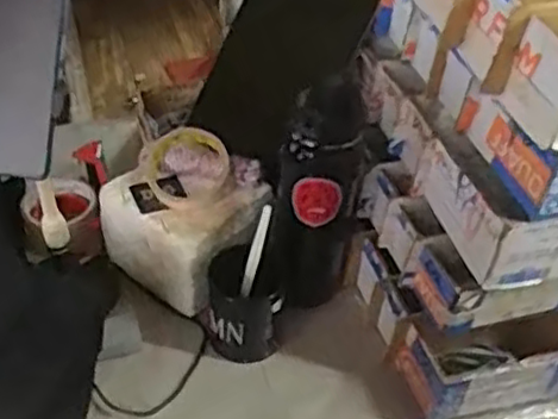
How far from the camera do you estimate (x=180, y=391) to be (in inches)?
31.77

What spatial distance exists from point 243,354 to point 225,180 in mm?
186

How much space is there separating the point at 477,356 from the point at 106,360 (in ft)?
1.284

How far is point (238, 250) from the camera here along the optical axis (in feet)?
2.742

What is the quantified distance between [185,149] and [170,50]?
617 mm

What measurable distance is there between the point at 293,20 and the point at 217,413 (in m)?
0.474

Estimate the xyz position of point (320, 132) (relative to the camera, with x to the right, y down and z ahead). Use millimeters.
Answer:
(39, -72, 742)

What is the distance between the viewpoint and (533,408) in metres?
0.816

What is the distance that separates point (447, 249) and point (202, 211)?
0.868 ft

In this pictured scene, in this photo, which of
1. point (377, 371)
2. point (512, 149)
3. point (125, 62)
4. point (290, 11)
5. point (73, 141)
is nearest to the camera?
point (512, 149)

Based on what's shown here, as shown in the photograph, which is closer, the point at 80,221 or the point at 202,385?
the point at 202,385

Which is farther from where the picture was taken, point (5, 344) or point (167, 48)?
point (167, 48)

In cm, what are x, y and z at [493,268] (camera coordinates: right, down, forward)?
(18.6, 5.1, 69.2)

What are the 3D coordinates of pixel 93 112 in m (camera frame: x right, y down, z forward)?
(-0.289, -0.151, 1.226)

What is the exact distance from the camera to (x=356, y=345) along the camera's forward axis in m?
0.847

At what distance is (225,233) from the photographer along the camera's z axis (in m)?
0.854

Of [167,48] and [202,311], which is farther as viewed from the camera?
[167,48]

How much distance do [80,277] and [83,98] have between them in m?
0.541

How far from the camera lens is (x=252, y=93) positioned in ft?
3.309

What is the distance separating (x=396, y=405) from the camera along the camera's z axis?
0.841 meters

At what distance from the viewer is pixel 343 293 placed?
0.923m

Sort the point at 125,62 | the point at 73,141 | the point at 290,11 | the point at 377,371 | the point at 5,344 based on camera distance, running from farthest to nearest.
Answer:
the point at 125,62 > the point at 73,141 > the point at 290,11 > the point at 377,371 > the point at 5,344

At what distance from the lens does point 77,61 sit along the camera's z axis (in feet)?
4.201
